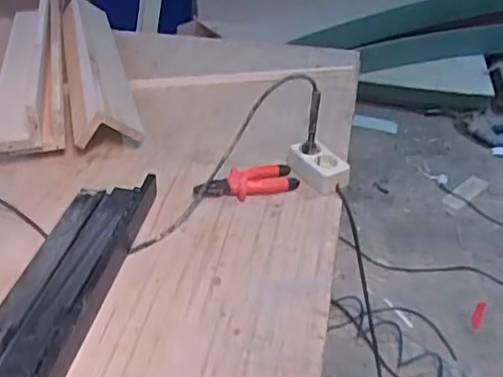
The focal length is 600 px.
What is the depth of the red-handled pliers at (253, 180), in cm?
100.5
